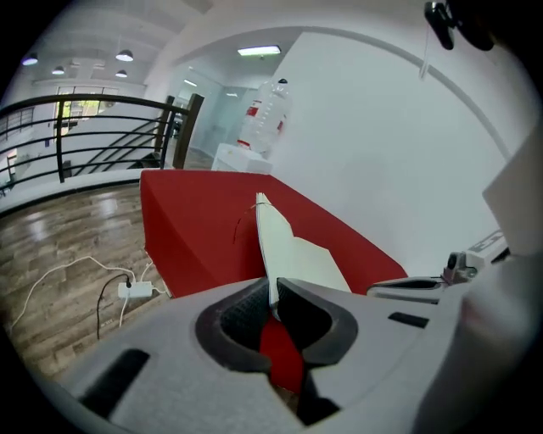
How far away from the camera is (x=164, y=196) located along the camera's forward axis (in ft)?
0.801

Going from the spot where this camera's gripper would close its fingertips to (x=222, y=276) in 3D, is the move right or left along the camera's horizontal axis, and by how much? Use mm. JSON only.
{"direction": "left", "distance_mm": 80}

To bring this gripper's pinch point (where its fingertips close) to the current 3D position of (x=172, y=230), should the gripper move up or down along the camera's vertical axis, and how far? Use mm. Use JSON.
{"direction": "up", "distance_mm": 27}

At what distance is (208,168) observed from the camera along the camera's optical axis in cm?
293.5

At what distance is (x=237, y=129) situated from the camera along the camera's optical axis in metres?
3.339

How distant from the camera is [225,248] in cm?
21.8

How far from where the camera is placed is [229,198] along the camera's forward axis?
37.2cm

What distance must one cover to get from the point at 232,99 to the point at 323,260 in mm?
5061

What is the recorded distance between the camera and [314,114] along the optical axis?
0.700m

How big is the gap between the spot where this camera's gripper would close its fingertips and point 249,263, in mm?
120

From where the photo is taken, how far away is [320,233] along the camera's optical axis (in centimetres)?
45.7

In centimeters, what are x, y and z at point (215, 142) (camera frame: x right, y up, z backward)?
(-194.5, 252.7, -384.6)

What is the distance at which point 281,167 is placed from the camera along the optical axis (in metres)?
0.895

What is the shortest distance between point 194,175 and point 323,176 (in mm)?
724

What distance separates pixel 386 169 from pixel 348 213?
1.194 ft

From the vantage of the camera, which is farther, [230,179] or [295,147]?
[295,147]

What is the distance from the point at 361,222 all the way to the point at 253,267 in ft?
2.618

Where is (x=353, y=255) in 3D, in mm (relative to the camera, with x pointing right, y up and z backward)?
(312, -151, -430)

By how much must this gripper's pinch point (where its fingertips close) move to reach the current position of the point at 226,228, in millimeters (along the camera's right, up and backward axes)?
(-105, 27, -152)

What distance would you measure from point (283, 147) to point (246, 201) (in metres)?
0.649

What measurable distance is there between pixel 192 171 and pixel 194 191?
14.9 cm

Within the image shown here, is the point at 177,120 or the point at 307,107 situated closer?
the point at 307,107

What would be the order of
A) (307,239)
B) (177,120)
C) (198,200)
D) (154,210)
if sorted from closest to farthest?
(154,210) < (198,200) < (307,239) < (177,120)

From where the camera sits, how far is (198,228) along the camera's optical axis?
0.743 ft

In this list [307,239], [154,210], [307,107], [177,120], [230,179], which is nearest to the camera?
[154,210]

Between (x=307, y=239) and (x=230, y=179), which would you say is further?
(x=230, y=179)

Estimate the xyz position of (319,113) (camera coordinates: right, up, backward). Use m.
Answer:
(0.315, 0.682, -0.683)
